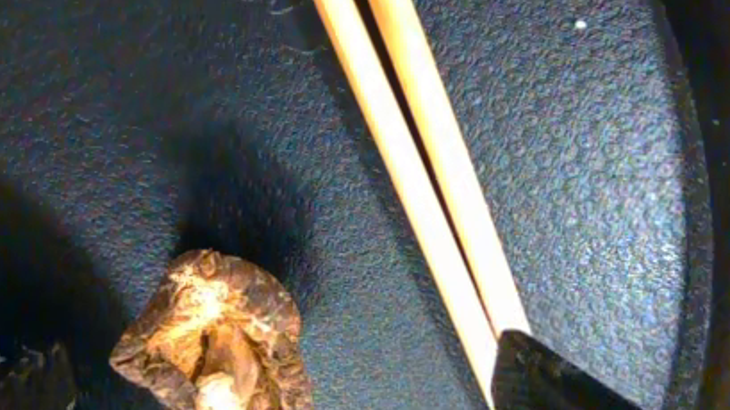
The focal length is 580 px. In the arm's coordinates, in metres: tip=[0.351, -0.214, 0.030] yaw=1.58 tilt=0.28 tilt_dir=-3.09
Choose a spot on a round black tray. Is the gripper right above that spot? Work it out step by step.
Round black tray: at (33, 106)
Spot straight below the gripper: (282, 318)
Error right in the image ≈ -0.053 m
Error up in the image ≈ 0.039 m
Image right, in the arm's axes = (cos(yaw), sin(yaw)) = (cos(1.58), sin(1.58)) = (-0.009, 1.000)
Image up, in the arm's axes = (-sin(yaw), cos(yaw)) = (-1.000, -0.009)
Move = error right · image right + error up · image up = -0.053 · (-0.009, 1.000) + 0.039 · (-1.000, -0.009) = (-0.039, -0.053) m
New position = tip + move = (0.351, -0.214) + (-0.039, -0.053) = (0.312, -0.267) m
Distance to move = √((-0.039)² + (-0.053)²) = 0.066 m
Lined up (within 0.02 m)? 0.066 ≥ 0.02, so no
